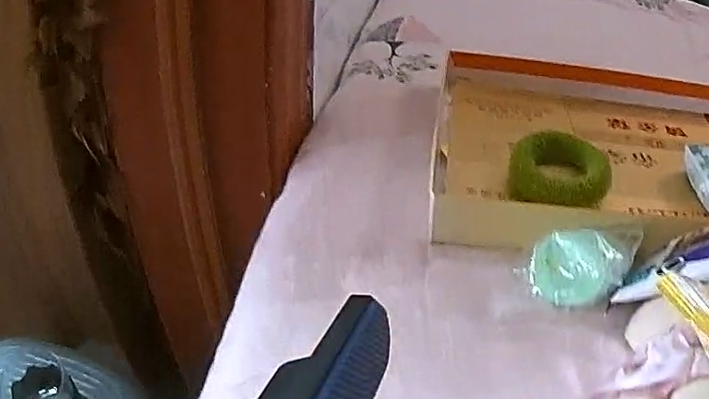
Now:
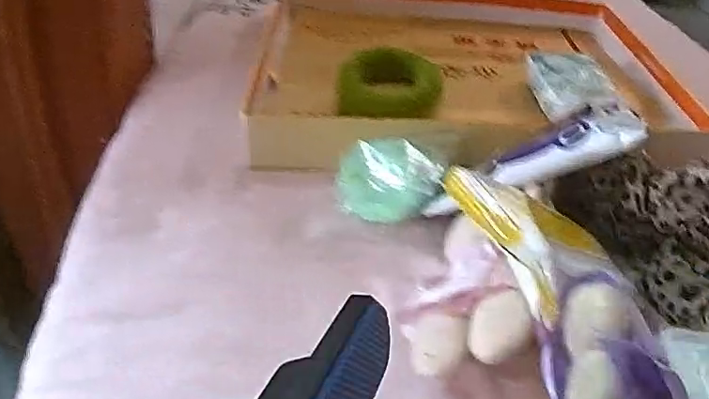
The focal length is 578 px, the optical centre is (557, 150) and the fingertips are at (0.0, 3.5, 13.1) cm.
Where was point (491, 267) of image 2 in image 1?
[689, 357]
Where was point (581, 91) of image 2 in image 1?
out of view
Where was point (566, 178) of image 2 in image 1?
out of view
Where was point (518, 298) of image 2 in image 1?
out of view
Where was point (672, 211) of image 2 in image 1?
out of view
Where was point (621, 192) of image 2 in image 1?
out of view
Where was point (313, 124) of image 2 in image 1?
[501, 208]
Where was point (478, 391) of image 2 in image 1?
out of view
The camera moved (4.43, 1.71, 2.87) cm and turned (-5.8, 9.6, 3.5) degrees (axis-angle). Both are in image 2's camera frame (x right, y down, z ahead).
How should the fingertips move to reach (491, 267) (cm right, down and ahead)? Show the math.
Match in image 1: (689, 357)
Lens distortion: too large to triangulate
Estimated depth: about 20.7 cm
Right of the camera = (x - centre x) * depth / focal length = (491 - 557) * 20.7 / 578 = -2.4 cm
Down from the camera = (y - centre y) * depth / focal length = (267 - 150) * 20.7 / 578 = 4.2 cm
From the fingertips = (right, down, depth) - fingertips = (-2.4, 4.2, 20.7) - (0.0, 3.5, 13.1) = (-2.4, 0.7, 7.6) cm
Between the fingers? no
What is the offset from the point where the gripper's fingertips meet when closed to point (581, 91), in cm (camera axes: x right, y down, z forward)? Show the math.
Match in image 1: out of view, so can't triangulate
Estimated depth: about 37.9 cm
Right of the camera = (x - centre x) * depth / focal length = (581 - 557) * 37.9 / 578 = 1.6 cm
Down from the camera = (y - centre y) * depth / focal length = (91 - 150) * 37.9 / 578 = -3.9 cm
From the fingertips = (right, down, depth) - fingertips = (1.6, -3.9, 37.9) - (0.0, 3.5, 13.1) = (1.6, -7.4, 24.8) cm
Between the fingers? no
